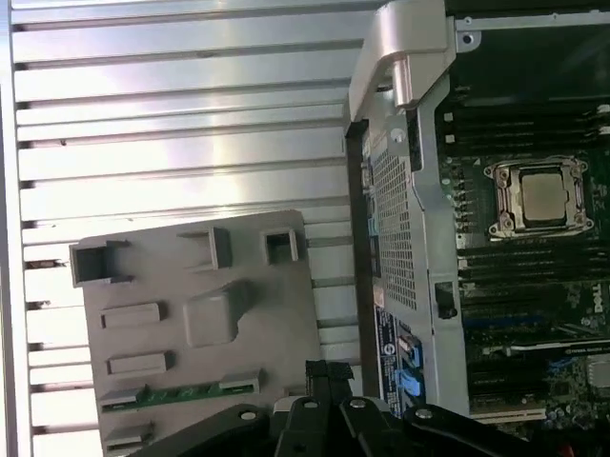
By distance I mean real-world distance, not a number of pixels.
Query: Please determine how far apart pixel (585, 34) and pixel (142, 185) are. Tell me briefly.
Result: My estimate is 366 millimetres.
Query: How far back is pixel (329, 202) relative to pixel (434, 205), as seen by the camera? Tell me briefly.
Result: 166 millimetres.
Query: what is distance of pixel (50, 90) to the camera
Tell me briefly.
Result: 370 millimetres.
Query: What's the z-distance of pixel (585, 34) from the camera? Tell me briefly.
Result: The depth is 229 millimetres.
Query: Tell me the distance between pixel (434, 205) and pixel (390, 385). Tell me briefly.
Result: My estimate is 212 millimetres.
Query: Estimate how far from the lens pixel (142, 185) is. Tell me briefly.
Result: Maybe 369 millimetres.
